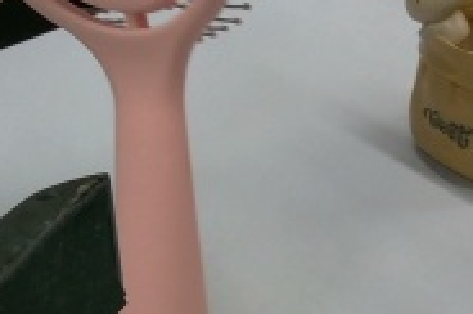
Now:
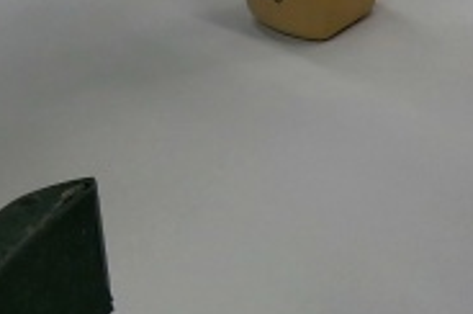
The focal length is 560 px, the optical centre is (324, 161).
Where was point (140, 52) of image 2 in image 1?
[290, 176]
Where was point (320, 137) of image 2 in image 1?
out of view
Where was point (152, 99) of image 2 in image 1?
[317, 251]
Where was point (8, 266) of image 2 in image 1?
on the gripper
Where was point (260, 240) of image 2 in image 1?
out of view
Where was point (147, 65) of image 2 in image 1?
[302, 198]
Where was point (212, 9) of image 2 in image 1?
[362, 122]
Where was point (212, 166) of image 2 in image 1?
out of view
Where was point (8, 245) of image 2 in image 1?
on the gripper
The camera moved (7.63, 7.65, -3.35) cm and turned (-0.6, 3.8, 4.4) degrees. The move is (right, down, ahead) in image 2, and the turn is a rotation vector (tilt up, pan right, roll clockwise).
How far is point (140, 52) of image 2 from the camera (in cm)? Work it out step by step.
Match in image 1: (290, 176)
Lens distortion: small
Without the rotation = (290, 176) rotated by (0.6, -3.8, -4.4) degrees = (254, 174)
Parallax in y = 174 - 52 = 122 px
Pixels from centre = 174 - 161 = 13 px
Depth = (focal length * move down - pixels from centre * move ahead) / parallax = (560 * 7.65 - 13 * (-3.35)) / 122 = (4284 - (-43.55)) / 122 = 4327.55 / 122 = 35.5 cm
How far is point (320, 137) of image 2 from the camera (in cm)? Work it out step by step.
Match in image 1: out of view, so can't triangulate
Estimated depth: about 26.3 cm
